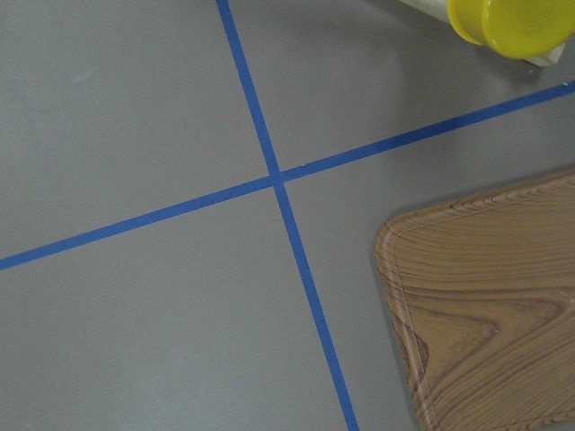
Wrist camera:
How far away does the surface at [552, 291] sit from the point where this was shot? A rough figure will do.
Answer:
36cm.
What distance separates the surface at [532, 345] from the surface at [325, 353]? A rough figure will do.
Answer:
18cm.
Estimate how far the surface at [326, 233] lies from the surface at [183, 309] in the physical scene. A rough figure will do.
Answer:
15cm.
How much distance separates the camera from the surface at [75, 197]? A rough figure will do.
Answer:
39cm.
